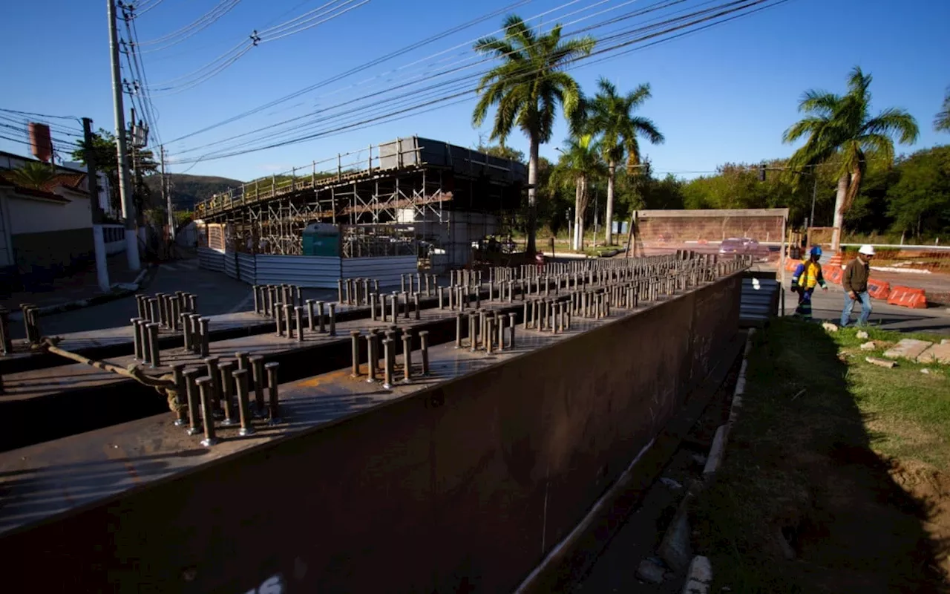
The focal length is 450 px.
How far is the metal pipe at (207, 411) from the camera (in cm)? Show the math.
Edges: (203, 376), (209, 446)
Actual span ≈ 22.0 cm
Span in the image = sqrt((209 - 203)^2 + (446 - 376)^2) = 70 px
Depth = focal length * actual span / span in the image = 450 * 22.0 / 70 = 141.4 cm
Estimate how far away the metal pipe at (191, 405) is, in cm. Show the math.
Edges: (191, 369), (194, 434)
Actual span ≈ 21.4 cm
Span in the image = sqrt((194 - 191)^2 + (434 - 369)^2) = 65 px
Depth = focal length * actual span / span in the image = 450 * 21.4 / 65 = 148.2 cm
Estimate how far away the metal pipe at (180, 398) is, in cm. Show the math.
Edges: (178, 364), (181, 426)
Actual span ≈ 21.4 cm
Span in the image = sqrt((181 - 178)^2 + (426 - 364)^2) = 62 px
Depth = focal length * actual span / span in the image = 450 * 21.4 / 62 = 155.3 cm
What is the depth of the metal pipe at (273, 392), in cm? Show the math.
Edges: (271, 361), (272, 423)
Actual span ≈ 21.8 cm
Span in the image = sqrt((272 - 271)^2 + (423 - 361)^2) = 62 px
Depth = focal length * actual span / span in the image = 450 * 21.8 / 62 = 158.2 cm
